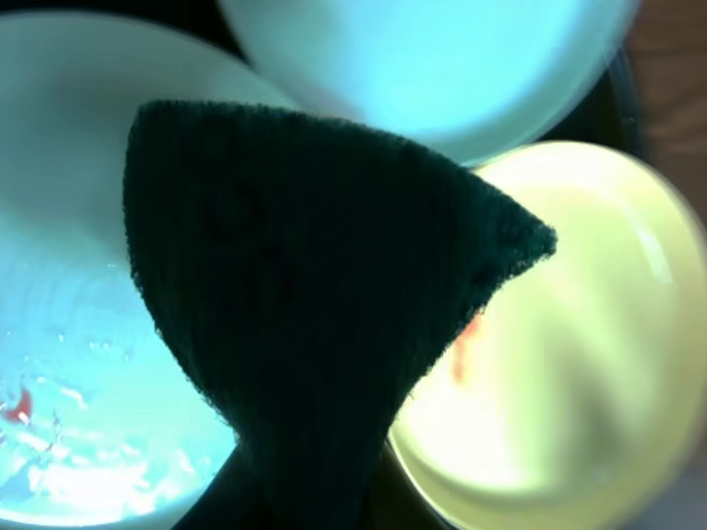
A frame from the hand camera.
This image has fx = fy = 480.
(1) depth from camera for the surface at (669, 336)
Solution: 10 in.
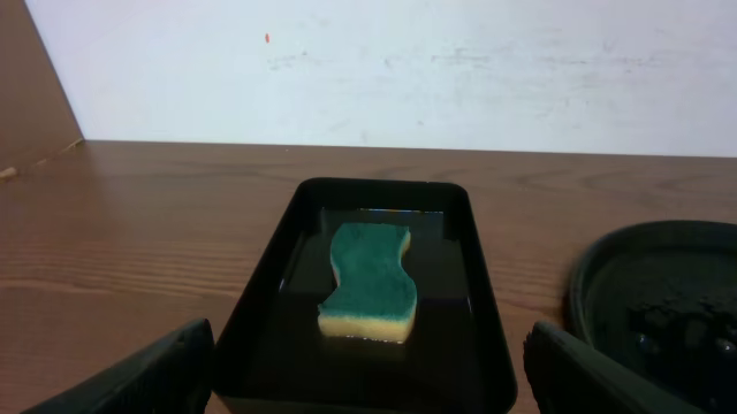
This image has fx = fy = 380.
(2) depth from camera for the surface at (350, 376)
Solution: 10 in.
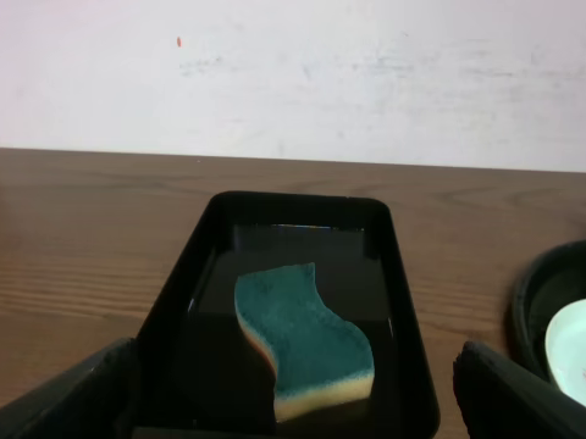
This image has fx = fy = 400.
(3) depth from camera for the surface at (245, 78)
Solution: 21 in.
